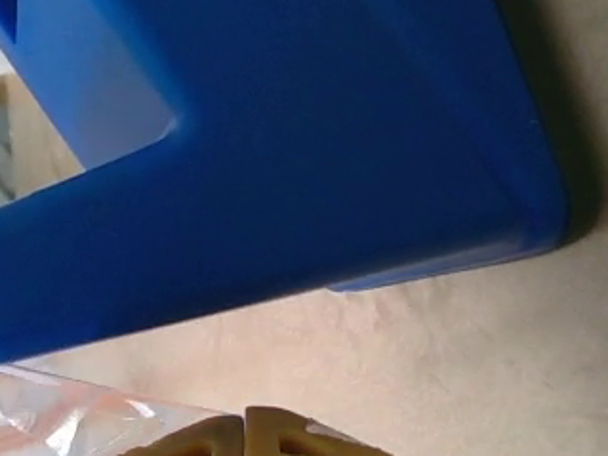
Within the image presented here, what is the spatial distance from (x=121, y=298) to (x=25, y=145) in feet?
2.029

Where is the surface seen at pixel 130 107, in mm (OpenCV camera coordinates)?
(-19, -13, 80)

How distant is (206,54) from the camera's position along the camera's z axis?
72 millimetres

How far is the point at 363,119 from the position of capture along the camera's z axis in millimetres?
76

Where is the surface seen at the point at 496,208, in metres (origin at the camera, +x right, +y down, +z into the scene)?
(0.020, -0.002, 0.080)

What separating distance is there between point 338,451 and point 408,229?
0.025 m

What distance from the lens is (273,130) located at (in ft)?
0.240

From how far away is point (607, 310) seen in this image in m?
0.091

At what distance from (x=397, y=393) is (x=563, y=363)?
1.87 inches

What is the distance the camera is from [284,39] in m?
0.074

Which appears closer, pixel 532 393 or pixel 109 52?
pixel 109 52

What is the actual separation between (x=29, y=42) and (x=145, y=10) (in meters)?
0.034

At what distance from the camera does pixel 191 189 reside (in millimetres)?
71

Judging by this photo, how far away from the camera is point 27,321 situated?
6.7 cm

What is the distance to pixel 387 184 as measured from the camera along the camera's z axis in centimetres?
7.6

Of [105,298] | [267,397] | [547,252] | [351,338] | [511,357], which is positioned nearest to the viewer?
[105,298]

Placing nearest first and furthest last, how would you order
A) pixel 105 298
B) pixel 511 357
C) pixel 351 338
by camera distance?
pixel 105 298
pixel 511 357
pixel 351 338

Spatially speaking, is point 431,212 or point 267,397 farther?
point 267,397

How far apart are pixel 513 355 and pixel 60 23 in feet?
0.248

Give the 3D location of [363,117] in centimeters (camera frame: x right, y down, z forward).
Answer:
(0.6, -1.1, 7.6)

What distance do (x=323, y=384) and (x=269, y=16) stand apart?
4.55 inches

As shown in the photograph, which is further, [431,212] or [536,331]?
[536,331]

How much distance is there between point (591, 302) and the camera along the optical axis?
0.093m
